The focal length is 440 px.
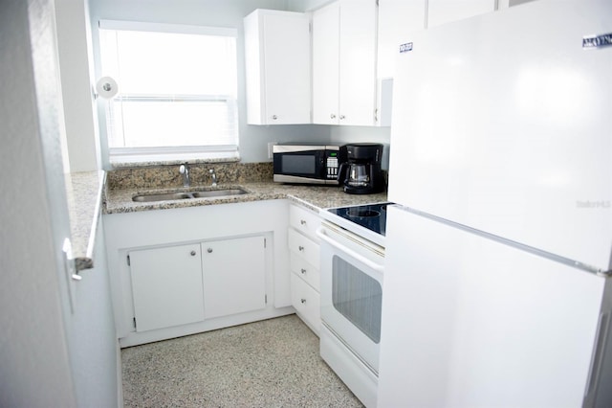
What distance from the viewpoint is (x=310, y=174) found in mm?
3076

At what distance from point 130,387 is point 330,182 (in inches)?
67.6

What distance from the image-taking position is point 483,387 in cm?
125

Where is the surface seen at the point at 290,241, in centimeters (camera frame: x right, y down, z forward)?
(-10, 25, 288)

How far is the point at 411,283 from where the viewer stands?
60.4 inches

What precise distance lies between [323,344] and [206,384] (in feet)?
2.18

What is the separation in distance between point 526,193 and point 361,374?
4.40ft

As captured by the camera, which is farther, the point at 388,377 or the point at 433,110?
the point at 388,377

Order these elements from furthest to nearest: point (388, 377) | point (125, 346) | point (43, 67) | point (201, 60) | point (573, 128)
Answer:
point (201, 60) > point (125, 346) > point (388, 377) > point (573, 128) > point (43, 67)

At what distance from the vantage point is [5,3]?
633 millimetres

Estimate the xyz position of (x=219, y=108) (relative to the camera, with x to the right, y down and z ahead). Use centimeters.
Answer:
(-65, -71, 328)

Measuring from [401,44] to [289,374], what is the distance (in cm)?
178

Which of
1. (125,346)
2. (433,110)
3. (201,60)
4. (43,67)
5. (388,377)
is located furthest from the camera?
(201,60)

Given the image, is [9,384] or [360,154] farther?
[360,154]

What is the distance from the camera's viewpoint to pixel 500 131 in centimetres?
112

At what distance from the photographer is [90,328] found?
1.14 meters

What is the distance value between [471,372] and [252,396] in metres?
1.29

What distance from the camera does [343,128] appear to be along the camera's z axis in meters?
3.36

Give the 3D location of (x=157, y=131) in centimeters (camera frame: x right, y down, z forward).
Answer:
(-106, -52, 313)

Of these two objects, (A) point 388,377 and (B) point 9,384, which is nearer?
(B) point 9,384

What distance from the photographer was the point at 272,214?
2846 millimetres

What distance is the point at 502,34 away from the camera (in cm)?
109

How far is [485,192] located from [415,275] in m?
0.44
